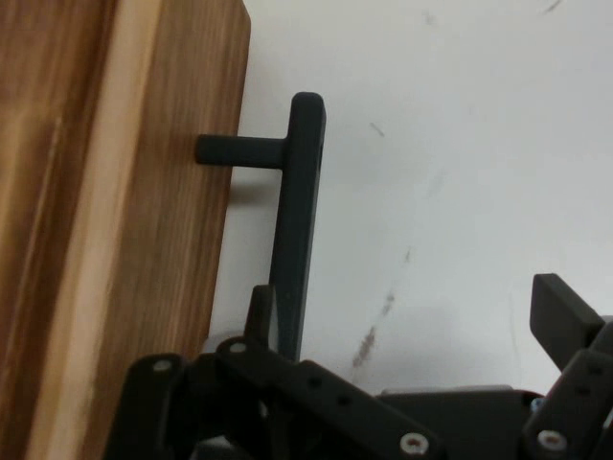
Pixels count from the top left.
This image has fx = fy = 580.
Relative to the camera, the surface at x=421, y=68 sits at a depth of 31.9cm.
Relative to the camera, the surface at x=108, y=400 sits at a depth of 19.4cm.
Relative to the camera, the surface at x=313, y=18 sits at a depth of 33.9cm.
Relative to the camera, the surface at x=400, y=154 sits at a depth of 30.8cm.
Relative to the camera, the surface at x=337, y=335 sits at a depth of 29.0cm.
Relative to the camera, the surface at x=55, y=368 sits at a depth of 18.1cm.
